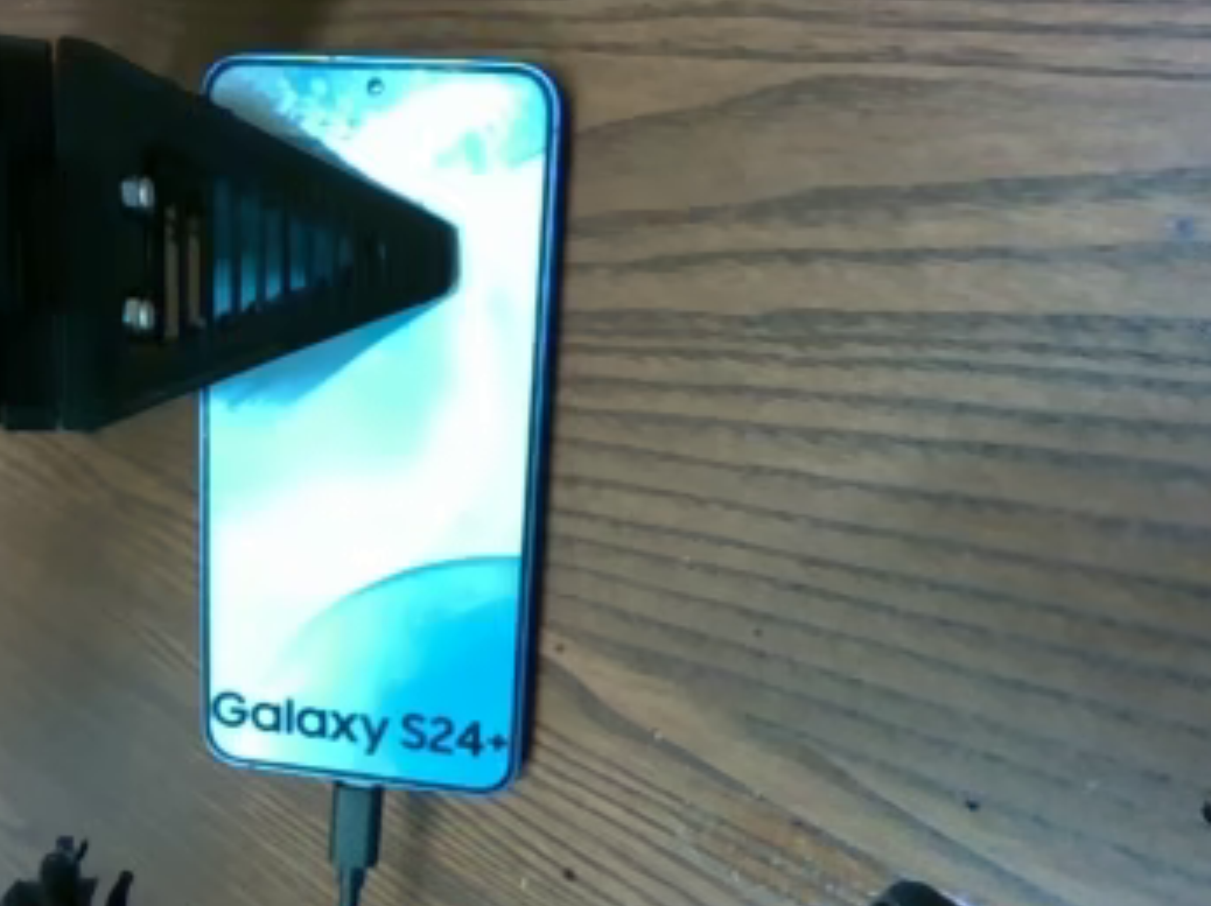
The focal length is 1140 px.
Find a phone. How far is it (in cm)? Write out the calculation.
Location: (376, 435)
Edge pixels: (370, 780), (386, 60)
Apparent size = sqrt((386 - 370)^2 + (780 - 60)^2) = 720 px
True size: about 15.8 cm
Distance from the camera = focal length * true size / apparent size = 1140 * 15.8 / 720 = 25.0 cm
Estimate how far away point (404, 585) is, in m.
0.254
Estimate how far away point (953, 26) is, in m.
0.181
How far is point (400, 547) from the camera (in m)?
0.252
